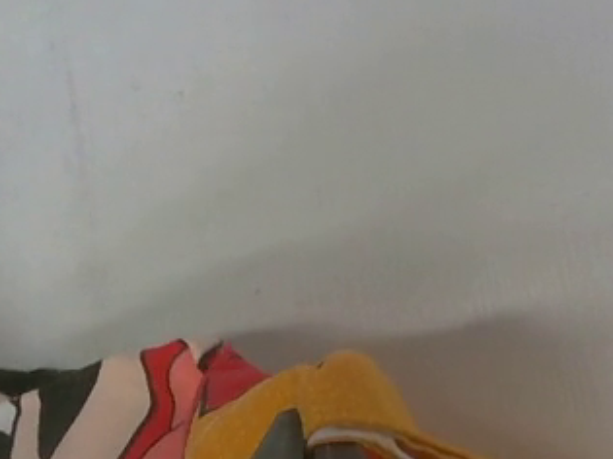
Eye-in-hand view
**Question:** What's the range from the camera to the surface at column 259, row 354 (centimeters)? Tell me briefly.
**Answer:** The depth is 32.7 centimetres.

**Question:** Is the surface at column 349, row 432 more remote from the camera than the surface at column 92, row 263? Return a boolean.
**Answer:** False

**Question:** I'd like the distance from the camera to the surface at column 300, row 100. [centimeters] Tell me briefly.
**Answer:** Roughly 33.4 centimetres.

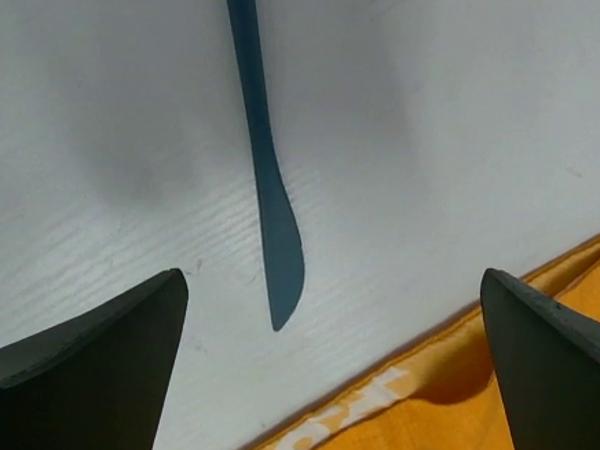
**Question:** What's the range from the camera to the surface at column 534, row 370 (centimeters)? Tell me briefly.
**Answer:** The depth is 10.7 centimetres.

**Question:** Is the surface at column 516, row 300 more remote from the camera than the surface at column 215, row 412? Return a boolean.
**Answer:** False

**Question:** I'd like the distance from the camera to the surface at column 392, row 285. [centimeters] Tell me briefly.
**Answer:** Roughly 20.9 centimetres.

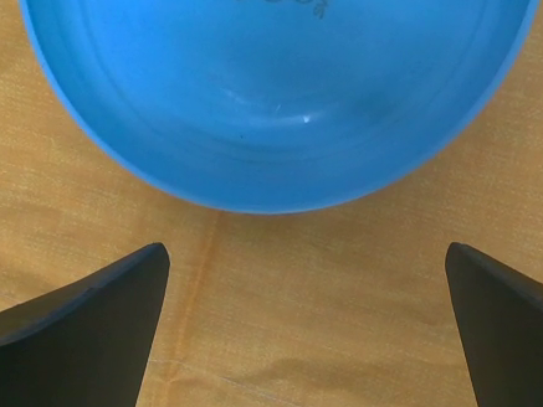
**Question:** What's the range from the camera to the surface at column 255, row 58 (centimeters)? Tell me briefly.
**Answer:** The depth is 20.3 centimetres.

**Question:** Is the surface at column 346, row 41 more remote from the camera than the surface at column 97, row 369? Return a boolean.
**Answer:** True

**Question:** I'd like the distance from the camera to the surface at column 440, row 66. [centimeters] Tell me briefly.
**Answer:** Roughly 18.3 centimetres.

